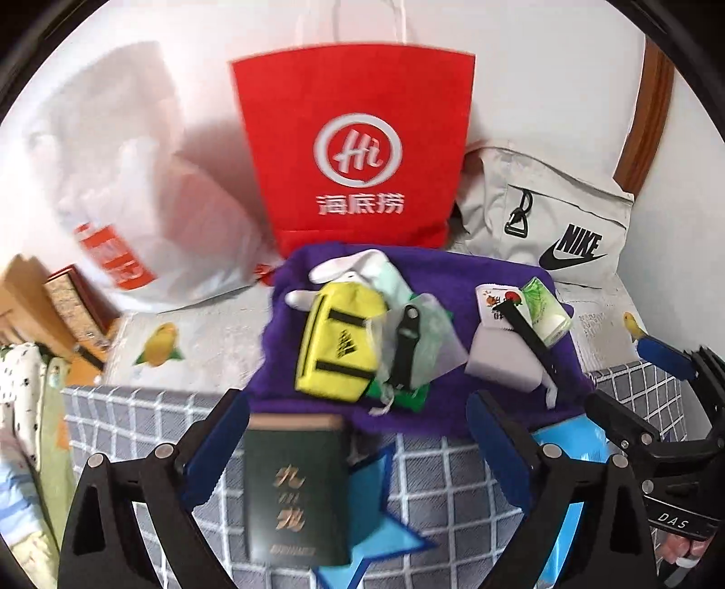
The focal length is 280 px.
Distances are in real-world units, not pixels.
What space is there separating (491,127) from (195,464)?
49.8 cm

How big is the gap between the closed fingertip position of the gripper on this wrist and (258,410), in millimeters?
110

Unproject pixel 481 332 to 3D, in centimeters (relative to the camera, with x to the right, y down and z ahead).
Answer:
(12.7, 1.8, 26.5)

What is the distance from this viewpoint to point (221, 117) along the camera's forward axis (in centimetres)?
27.4

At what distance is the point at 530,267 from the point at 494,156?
154 mm

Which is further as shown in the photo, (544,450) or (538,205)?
(538,205)

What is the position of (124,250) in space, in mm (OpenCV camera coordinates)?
(-230, -64, 199)

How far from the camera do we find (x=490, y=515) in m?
0.19

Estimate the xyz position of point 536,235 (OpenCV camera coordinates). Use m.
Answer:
(0.232, -0.103, 0.298)

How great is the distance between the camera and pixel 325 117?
21.2 cm

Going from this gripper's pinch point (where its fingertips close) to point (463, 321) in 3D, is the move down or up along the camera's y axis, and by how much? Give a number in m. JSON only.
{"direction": "up", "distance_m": 0.028}

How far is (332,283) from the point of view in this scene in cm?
25.4

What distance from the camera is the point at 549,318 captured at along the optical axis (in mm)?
259

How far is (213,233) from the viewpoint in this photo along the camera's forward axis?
0.27 m

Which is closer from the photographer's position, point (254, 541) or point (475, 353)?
point (254, 541)

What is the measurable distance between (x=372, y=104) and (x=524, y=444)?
272 mm

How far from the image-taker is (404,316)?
28.6 cm

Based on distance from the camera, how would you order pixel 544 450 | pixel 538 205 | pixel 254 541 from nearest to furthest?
pixel 544 450, pixel 254 541, pixel 538 205

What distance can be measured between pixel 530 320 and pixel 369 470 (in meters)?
0.23

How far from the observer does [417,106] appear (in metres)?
0.20

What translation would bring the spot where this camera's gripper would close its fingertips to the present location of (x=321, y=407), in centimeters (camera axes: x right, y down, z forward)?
(-2.9, 3.8, 7.9)

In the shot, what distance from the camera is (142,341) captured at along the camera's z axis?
11.73 inches

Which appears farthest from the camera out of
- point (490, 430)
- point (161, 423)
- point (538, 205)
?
point (538, 205)

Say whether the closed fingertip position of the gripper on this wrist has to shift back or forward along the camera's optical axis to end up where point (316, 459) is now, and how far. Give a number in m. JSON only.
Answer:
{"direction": "forward", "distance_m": 0.047}

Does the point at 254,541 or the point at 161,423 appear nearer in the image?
the point at 254,541

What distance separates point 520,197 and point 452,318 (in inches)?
7.22

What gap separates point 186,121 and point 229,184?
0.12 metres
